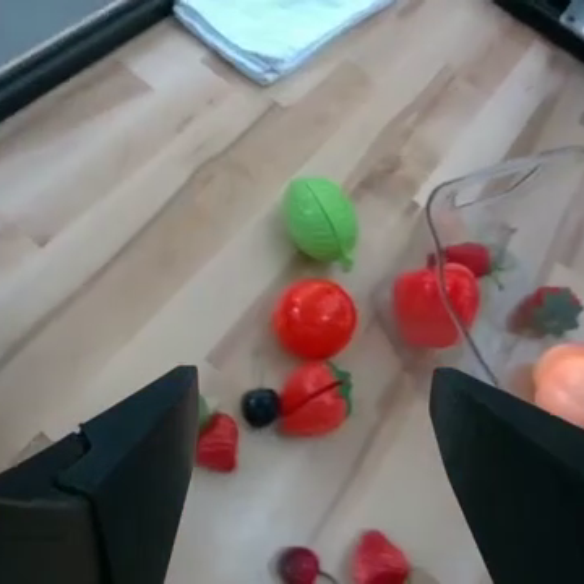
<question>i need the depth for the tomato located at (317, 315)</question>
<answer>33.0 centimeters</answer>
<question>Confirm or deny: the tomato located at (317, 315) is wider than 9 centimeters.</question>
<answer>No</answer>
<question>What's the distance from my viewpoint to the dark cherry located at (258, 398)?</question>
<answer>32.0 centimeters</answer>
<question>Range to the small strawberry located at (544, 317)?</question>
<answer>39.0 centimeters</answer>
